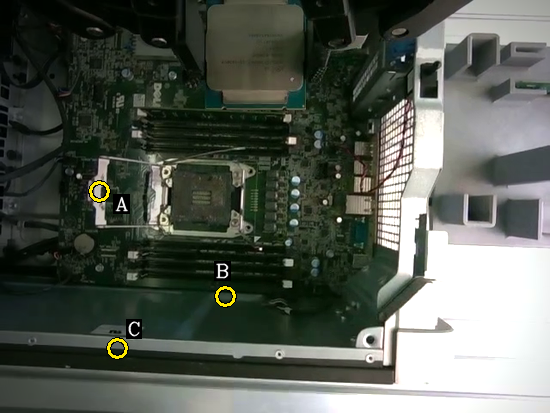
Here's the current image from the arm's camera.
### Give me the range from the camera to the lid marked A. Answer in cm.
28.6 cm

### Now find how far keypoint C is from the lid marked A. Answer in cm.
14.8 cm

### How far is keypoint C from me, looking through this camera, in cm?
18.6 cm

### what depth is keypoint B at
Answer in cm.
32.0 cm

